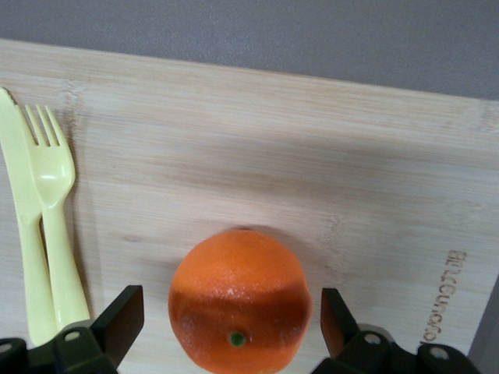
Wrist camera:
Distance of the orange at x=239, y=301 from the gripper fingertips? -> The fingertips are 2.9cm from the orange at x=239, y=301.
